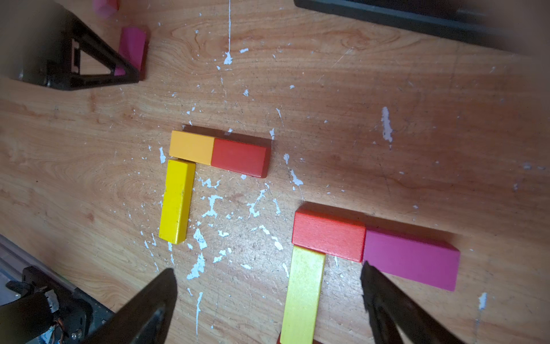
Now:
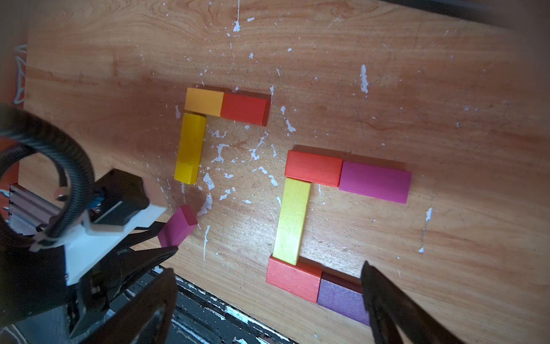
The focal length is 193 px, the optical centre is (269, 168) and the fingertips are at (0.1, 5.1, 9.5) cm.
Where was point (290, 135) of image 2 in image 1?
[296, 189]
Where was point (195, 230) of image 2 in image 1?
[185, 296]
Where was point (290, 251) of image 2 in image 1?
[303, 335]
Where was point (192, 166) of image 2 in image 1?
[180, 223]
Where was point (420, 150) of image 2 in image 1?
[466, 216]
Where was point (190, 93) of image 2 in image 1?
[176, 137]
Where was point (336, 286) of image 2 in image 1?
out of view
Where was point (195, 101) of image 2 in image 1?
[181, 146]
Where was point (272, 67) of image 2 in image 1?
[272, 107]
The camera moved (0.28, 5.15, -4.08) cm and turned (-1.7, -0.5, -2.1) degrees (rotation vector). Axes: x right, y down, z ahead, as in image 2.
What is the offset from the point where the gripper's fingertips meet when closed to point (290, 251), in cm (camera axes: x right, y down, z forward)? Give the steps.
Match in image 1: (303, 335)
Lens distortion: small
Without the rotation = (303, 335) rotated by (1.7, 0.5, 2.1) degrees = (298, 327)
Disparity in y = 327 - 251 = 76 px
Pixels from centre = 327 - 168 = 159 px
Depth = (focal length × move down - pixels from centre × move ahead) / disparity = (193 × 5.15 - 159 × (-4.08)) / 76 = (993.95 - (-648.72)) / 76 = 1642.67 / 76 = 21.6 cm
Right of the camera ≈ 2.4 cm
Down from the camera ≈ 8.7 cm
From the fingertips = (right, down, depth) - fingertips = (2.4, 8.7, 21.6) - (0.1, 5.1, 9.5) = (2.3, 3.6, 12.1) cm
Between the fingers? no
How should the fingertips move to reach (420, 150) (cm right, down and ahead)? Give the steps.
Match in image 1: (466, 216)
Lens distortion: small
Without the rotation = (466, 216) rotated by (1.7, 0.5, 2.1) degrees = (466, 218)
Disparity in y = 218 - 150 = 68 px
Pixels from centre = 218 - 168 = 50 px
Depth = (focal length × move down - pixels from centre × move ahead) / disparity = (193 × 5.15 - 50 × (-4.08)) / 68 = (993.95 - (-204)) / 68 = 1197.95 / 68 = 17.6 cm
Right of the camera = (x - centre x) × depth / focal length = (420 - 269) × 17.6 / 193 = 13.8 cm
Down from the camera = (y - centre y) × depth / focal length = (150 - 168) × 17.6 / 193 = -1.6 cm
From the fingertips = (right, down, depth) - fingertips = (13.8, -1.6, 17.6) - (0.1, 5.1, 9.5) = (13.7, -6.7, 8.1) cm
Between the fingers? no
